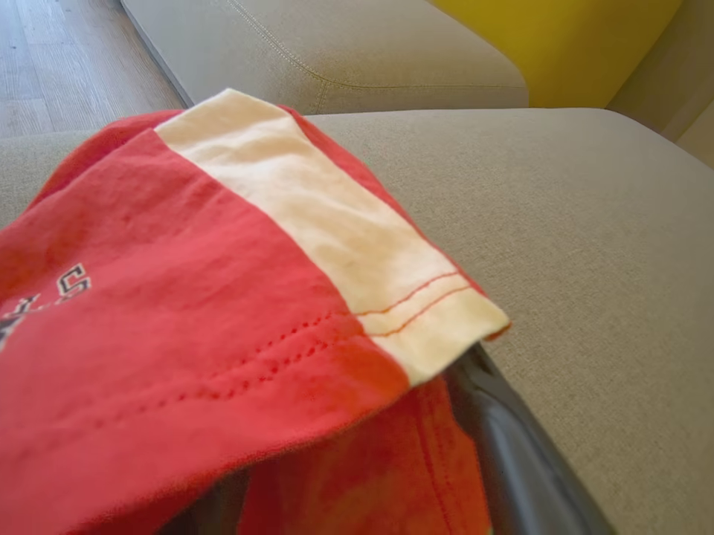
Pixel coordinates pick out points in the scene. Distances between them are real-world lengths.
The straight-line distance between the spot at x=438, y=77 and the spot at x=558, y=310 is 44 cm.
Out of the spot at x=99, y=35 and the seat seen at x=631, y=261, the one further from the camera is the spot at x=99, y=35.
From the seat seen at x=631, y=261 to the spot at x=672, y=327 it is 7 cm.
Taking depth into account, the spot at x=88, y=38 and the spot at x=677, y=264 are 145 cm apart.
